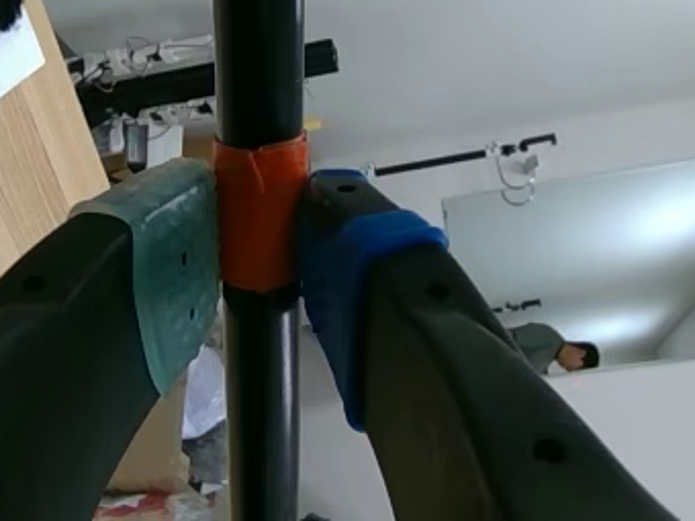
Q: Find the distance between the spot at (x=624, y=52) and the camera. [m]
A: 2.24
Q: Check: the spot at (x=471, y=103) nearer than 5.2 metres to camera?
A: Yes.
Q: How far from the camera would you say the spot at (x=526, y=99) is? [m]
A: 2.46
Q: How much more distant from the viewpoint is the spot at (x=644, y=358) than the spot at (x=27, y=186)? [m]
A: 1.84
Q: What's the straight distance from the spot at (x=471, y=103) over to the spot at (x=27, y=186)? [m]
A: 2.04
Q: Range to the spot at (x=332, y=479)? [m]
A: 2.46
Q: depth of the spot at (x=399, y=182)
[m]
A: 2.68
